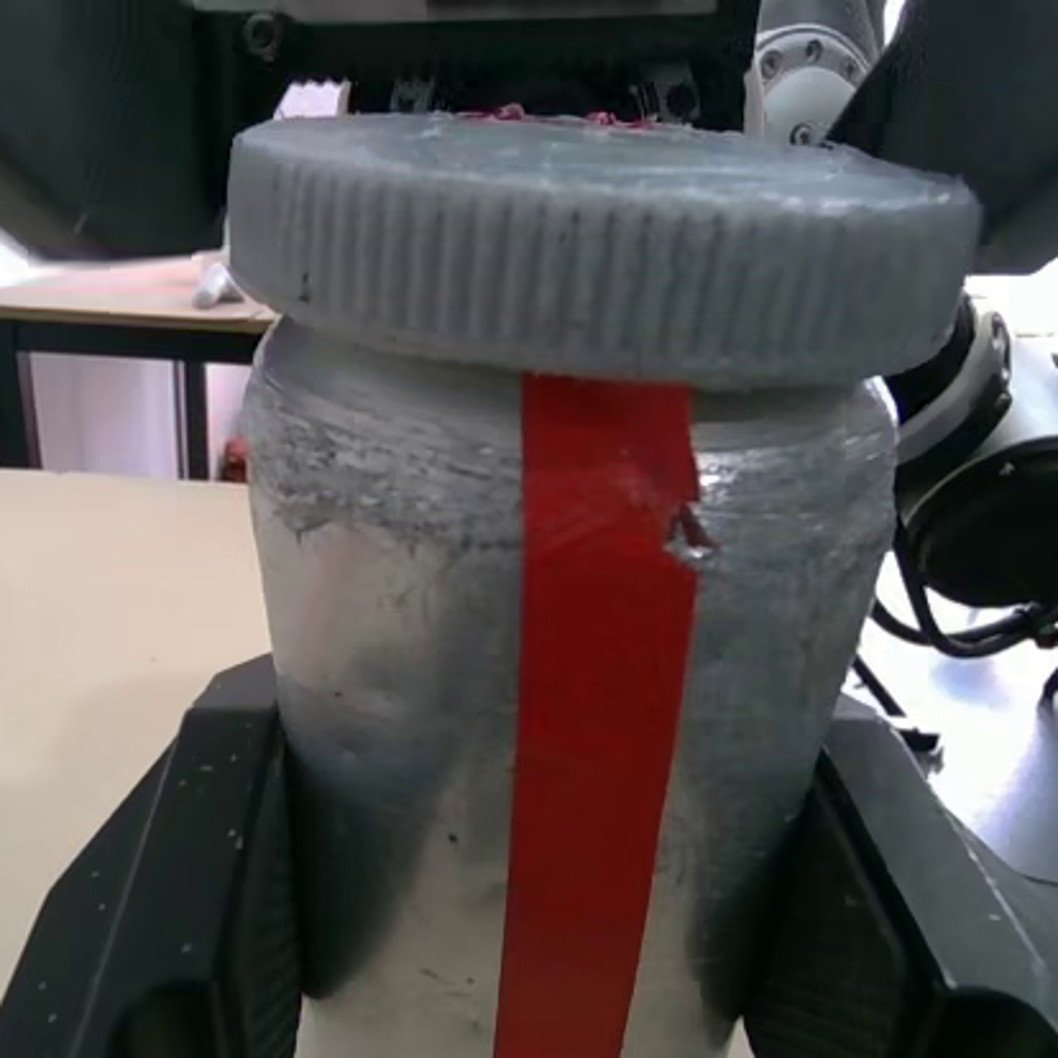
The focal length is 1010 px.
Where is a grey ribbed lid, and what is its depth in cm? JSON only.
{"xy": [576, 249], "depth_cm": 5.3}
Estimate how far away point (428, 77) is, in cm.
11.3
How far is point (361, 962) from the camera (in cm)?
7.5
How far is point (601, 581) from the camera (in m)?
0.058
